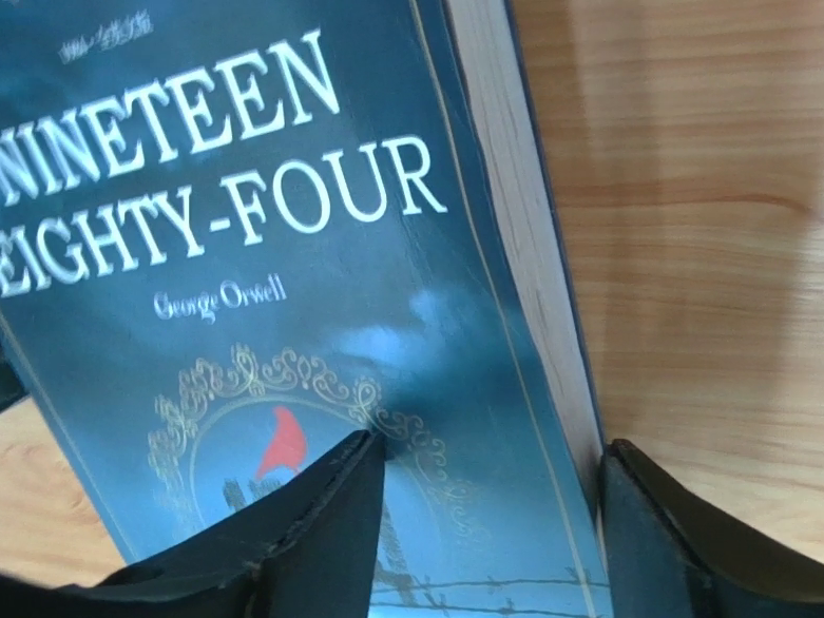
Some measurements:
Lateral offset direction of the navy-covered book @ column 196, row 172 relative to the TCP: left or right?
Left.
How far does the arm still need to advance before the fingertips are even with the navy-covered book @ column 196, row 172, in centimetres?
3.1 cm.
